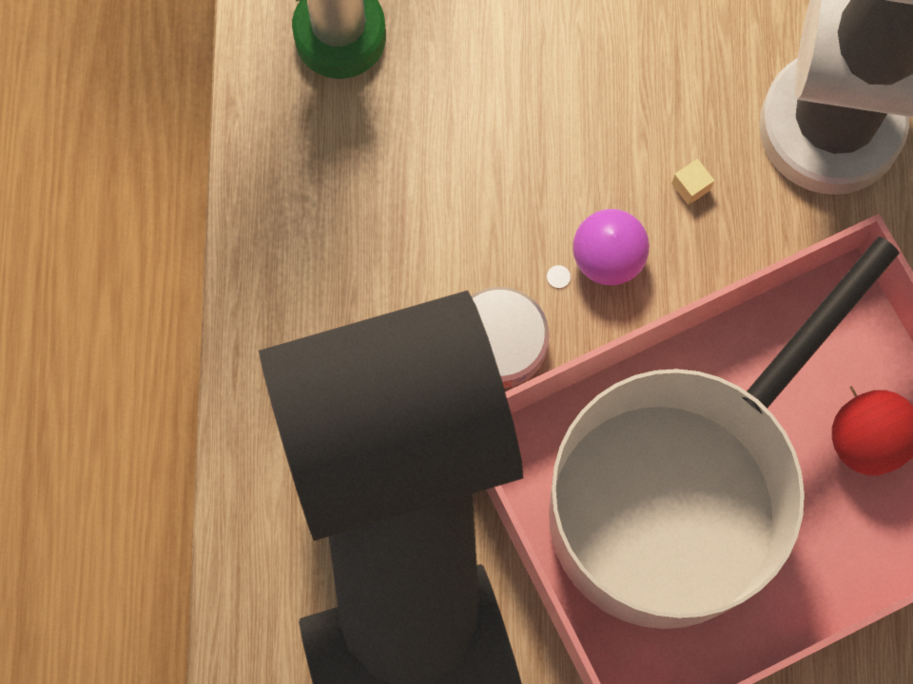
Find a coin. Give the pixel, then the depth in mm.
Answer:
[558,276], 1564 mm

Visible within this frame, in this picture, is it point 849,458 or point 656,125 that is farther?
point 656,125

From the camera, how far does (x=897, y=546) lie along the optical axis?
1500 millimetres

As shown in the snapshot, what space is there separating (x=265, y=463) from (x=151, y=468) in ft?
2.601

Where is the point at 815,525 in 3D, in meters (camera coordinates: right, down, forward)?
(0.307, 0.157, 1.505)

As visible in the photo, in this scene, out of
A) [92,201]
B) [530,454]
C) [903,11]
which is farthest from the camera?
[92,201]

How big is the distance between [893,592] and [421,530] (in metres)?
0.712

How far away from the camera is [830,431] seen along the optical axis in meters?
1.526

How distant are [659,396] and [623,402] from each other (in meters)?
0.033

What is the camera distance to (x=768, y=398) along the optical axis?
1417mm

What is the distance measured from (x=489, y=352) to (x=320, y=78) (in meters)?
0.805

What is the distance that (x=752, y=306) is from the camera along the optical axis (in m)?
1.556

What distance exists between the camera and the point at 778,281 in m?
1.544

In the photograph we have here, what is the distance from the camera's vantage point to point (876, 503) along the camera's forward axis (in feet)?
4.955

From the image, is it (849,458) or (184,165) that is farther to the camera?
(184,165)

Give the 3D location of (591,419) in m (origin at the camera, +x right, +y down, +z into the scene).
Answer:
(0.112, 0.065, 1.470)

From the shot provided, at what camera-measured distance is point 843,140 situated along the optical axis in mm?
1527

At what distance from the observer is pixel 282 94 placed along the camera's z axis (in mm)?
1611

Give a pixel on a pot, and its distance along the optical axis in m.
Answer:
[689, 481], 1.511 m
